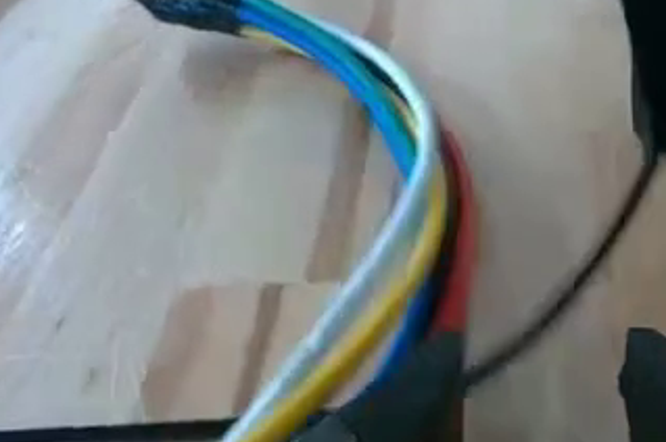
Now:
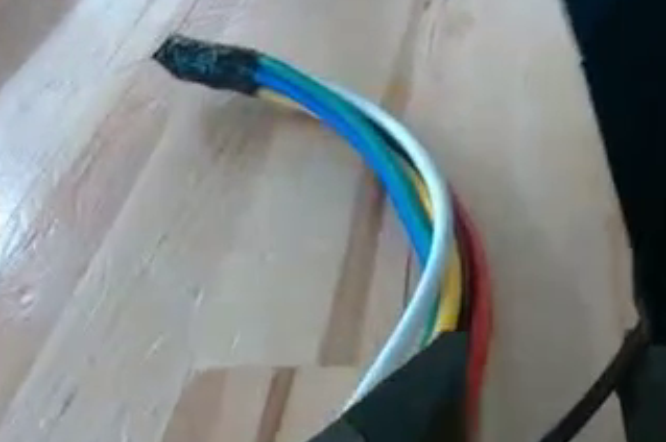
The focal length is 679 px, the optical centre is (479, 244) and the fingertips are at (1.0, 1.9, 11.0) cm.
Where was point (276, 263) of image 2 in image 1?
[263, 190]
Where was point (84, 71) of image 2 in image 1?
[65, 21]
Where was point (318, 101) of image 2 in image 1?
[302, 35]
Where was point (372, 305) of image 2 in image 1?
[359, 221]
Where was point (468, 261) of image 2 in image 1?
[452, 171]
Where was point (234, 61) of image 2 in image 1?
out of view
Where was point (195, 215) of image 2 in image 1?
[180, 151]
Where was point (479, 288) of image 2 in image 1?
[463, 195]
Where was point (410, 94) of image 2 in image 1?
[392, 29]
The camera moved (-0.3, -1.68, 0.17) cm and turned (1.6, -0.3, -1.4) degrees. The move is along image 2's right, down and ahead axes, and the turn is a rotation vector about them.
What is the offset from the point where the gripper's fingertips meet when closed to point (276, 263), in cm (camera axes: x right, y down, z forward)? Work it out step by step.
In image 1: (263, 190)
Lens distortion: small
Without the rotation = (263, 190) rotated by (-1.6, 0.3, 1.4) degrees = (268, 204)
Disparity in y = 204 - 263 = -59 px
Pixels from centre = 204 - 244 = -40 px
Depth = (focal length * move down - pixels from centre * move ahead) / disparity = (679 * (-1.68) - (-40) * 0.17) / (-59) = (-1140.72 - (-6.8)) / (-59) = -1133.92 / (-59) = 19.2 cm
Right of the camera = (x - centre x) * depth / focal length = (276 - 479) * 19.2 / 679 = -5.7 cm
Down from the camera = (y - centre y) * depth / focal length = (263 - 244) * 19.2 / 679 = 0.5 cm
From the fingertips = (right, down, depth) - fingertips = (-5.7, 0.5, 19.2) - (1.0, 1.9, 11.0) = (-6.7, -1.4, 8.2) cm
If I closed now, would that point be between the fingertips? no
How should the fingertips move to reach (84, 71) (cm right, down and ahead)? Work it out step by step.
In image 1: (65, 21)
Lens distortion: small
Without the rotation = (65, 21) rotated by (-1.6, 0.3, 1.4) degrees = (79, 33)
Disparity in y = 33 - 71 = -38 px
Pixels from centre = 33 - 244 = -211 px
Depth = (focal length * move down - pixels from centre * move ahead) / disparity = (679 * (-1.68) - (-211) * 0.17) / (-38) = (-1140.72 - (-35.87)) / (-38) = -1104.85 / (-38) = 29.1 cm
Right of the camera ~ -17.1 cm
Down from the camera ~ -7.6 cm
From the fingertips = (right, down, depth) - fingertips = (-17.1, -7.6, 29.1) - (1.0, 1.9, 11.0) = (-18.1, -9.5, 18.1) cm
If I closed now, would that point be between the fingertips? no
